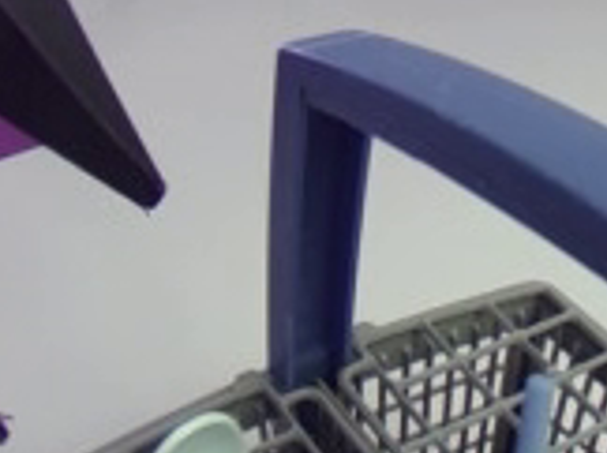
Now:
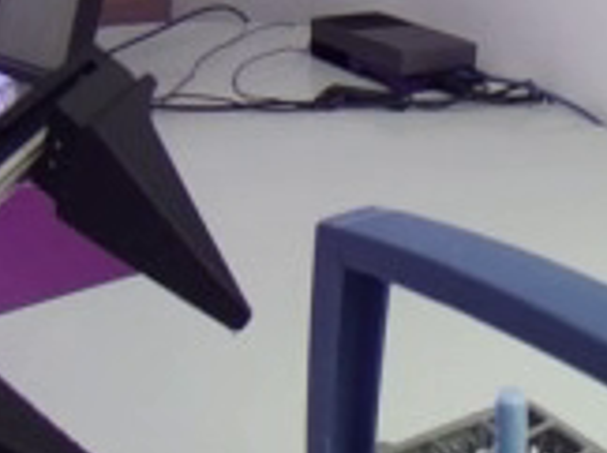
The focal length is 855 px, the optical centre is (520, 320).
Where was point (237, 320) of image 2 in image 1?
[150, 196]
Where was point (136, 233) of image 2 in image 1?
[27, 93]
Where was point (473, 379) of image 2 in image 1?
[447, 249]
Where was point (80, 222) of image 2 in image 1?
out of view
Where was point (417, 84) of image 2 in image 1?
out of view
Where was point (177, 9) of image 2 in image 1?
out of view
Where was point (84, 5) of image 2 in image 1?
out of view
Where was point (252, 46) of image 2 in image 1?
out of view
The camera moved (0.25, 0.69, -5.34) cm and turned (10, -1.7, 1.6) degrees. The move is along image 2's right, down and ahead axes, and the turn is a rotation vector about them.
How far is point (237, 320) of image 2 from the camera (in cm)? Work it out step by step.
In image 1: (150, 196)
Lens distortion: too large to triangulate
Depth ≈ 25.0 cm
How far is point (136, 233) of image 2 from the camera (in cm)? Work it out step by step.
In image 1: (27, 93)
Lens distortion: too large to triangulate
Depth ≈ 24.0 cm
